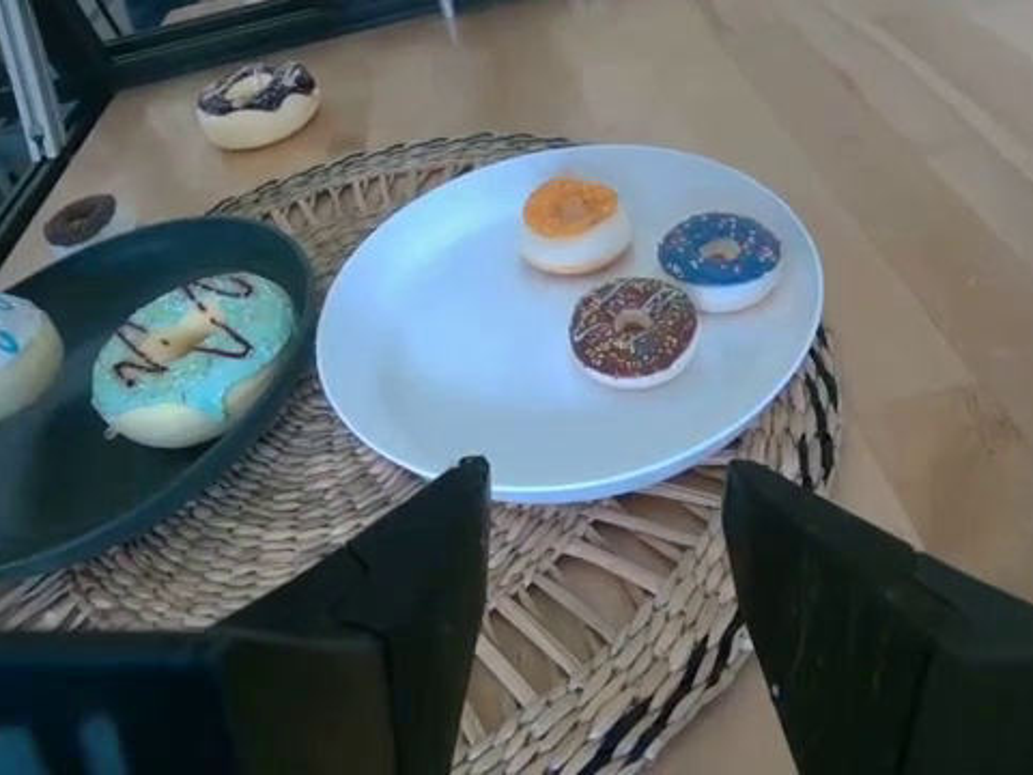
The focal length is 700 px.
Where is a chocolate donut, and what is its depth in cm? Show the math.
Location: (255, 97)
Edge pixels: (200, 124), (314, 86)
Apparent span = sqrt((314 - 200)^2 + (124 - 86)^2) = 120 px
Real span ≈ 8.0 cm
Depth = focal length * real span / apparent span = 700 * 8.0 / 120 = 46.7 cm
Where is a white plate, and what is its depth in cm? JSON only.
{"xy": [461, 369], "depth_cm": 27.9}
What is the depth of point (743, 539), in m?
0.10
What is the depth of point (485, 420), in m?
0.26
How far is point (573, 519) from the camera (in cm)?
22.9
